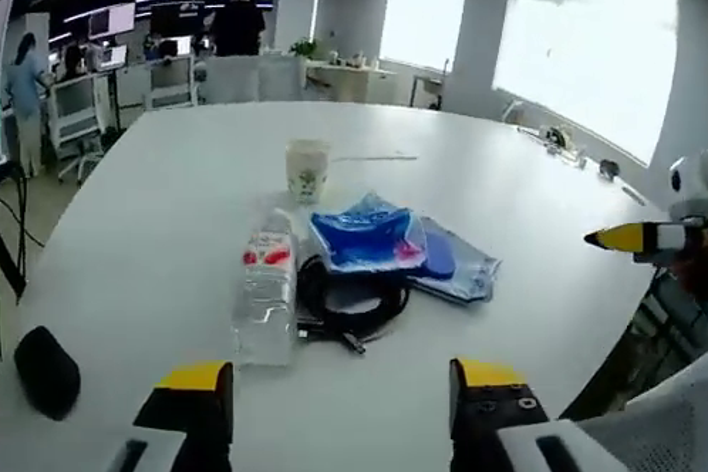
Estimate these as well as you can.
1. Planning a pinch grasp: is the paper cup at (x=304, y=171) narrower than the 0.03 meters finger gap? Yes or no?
no
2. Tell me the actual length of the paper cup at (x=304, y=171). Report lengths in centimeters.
9.9 centimeters
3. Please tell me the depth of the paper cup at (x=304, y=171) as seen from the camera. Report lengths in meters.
0.412 meters
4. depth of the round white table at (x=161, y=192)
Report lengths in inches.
16.8 inches
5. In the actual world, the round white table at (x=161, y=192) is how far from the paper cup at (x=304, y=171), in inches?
9.7 inches
